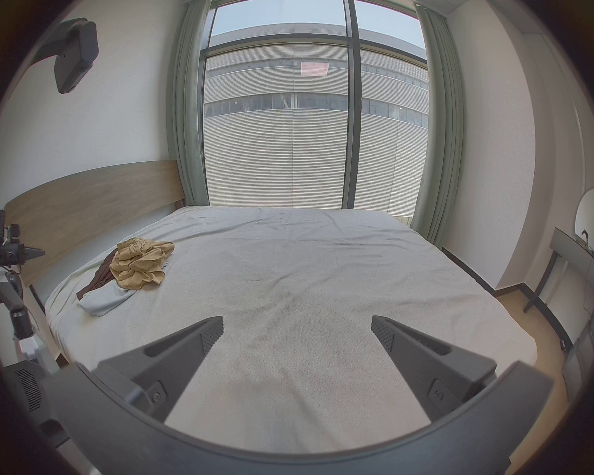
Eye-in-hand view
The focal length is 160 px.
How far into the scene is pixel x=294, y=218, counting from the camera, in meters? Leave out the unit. 1.080
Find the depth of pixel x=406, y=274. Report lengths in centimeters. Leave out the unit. 51.8
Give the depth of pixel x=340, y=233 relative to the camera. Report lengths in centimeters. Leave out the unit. 85.0
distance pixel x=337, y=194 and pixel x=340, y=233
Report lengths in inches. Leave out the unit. 29.4
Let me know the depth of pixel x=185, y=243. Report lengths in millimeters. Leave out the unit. 723
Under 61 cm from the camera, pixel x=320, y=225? No.
